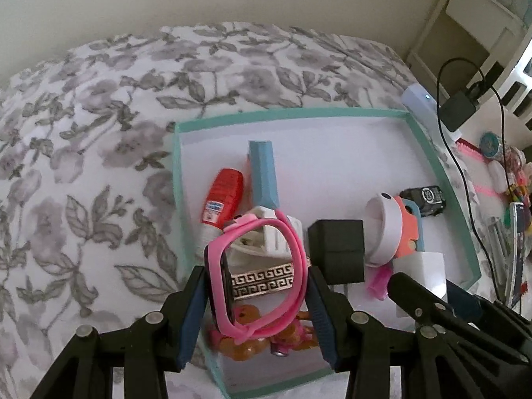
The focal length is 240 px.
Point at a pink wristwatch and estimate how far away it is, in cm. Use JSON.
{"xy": [295, 255], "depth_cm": 11.7}
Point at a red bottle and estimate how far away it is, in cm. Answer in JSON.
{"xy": [224, 195], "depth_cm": 18.9}
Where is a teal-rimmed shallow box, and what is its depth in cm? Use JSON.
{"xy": [291, 113], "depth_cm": 22.7}
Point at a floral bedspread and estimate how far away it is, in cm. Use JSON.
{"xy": [58, 177], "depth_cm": 20.2}
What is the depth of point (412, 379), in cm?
5.2
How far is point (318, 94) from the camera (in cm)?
28.1
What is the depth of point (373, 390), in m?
0.045
